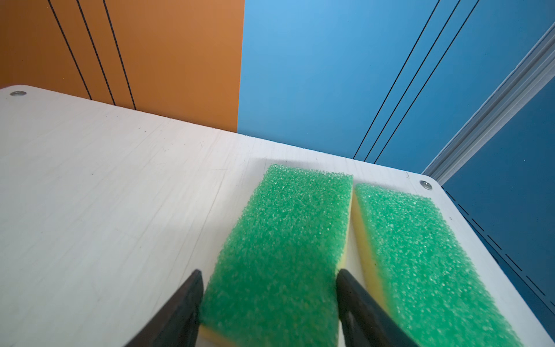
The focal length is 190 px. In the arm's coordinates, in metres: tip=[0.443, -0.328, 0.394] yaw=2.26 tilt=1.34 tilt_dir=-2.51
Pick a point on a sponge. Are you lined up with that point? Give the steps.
Sponge: at (270, 299)
Where the gripper would land if lowered straight down: (268, 282)
Gap right in the picture: about -0.001 m
Gap up in the picture: about -0.009 m
Picture right, in the arm's axes = (cos(yaw), sin(yaw)) = (cos(2.26), sin(2.26)) = (-0.636, 0.772)
Picture up, in the arm's axes = (-sin(yaw), cos(yaw)) = (-0.772, -0.636)
Move = gap right * picture right + gap up * picture up = -0.001 * (-0.636, 0.772) + (-0.009) * (-0.772, -0.636) = (0.008, 0.005) m
Goal = tip + move = (0.443, -0.328) + (0.008, 0.005) = (0.451, -0.323) m
Length of the move = sqrt(0.008^2 + 0.005^2) = 0.009 m
Lined up (within 0.02 m)? 0.009 < 0.02, so yes
